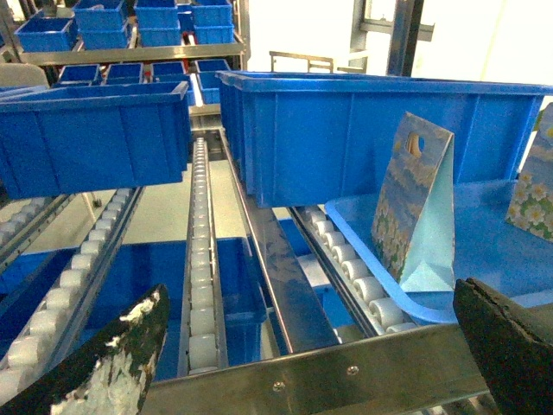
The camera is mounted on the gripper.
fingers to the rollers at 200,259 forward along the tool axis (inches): 10
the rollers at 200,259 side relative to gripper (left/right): left
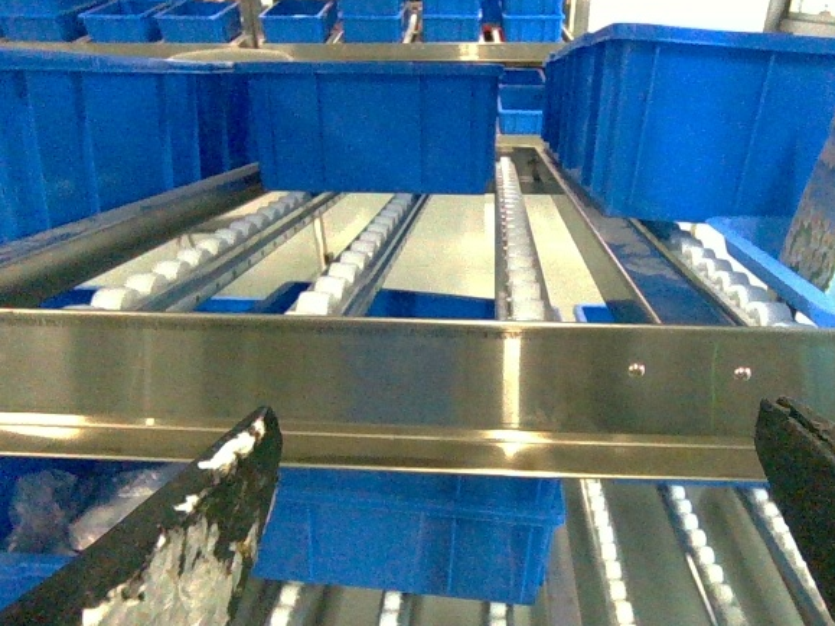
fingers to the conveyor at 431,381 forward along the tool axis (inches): 7
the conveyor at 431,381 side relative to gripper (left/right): left
